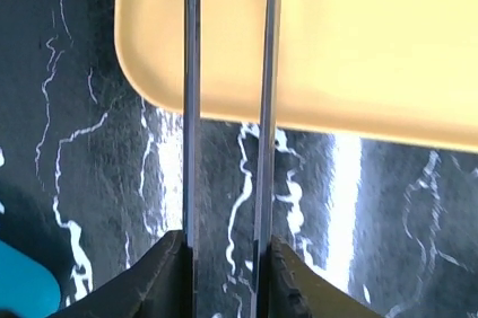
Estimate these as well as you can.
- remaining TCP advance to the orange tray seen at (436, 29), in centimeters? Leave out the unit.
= 10.5
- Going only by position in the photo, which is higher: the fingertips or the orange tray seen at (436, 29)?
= the orange tray seen at (436, 29)
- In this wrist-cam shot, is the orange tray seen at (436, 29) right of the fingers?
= yes
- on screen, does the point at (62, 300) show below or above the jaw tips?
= below
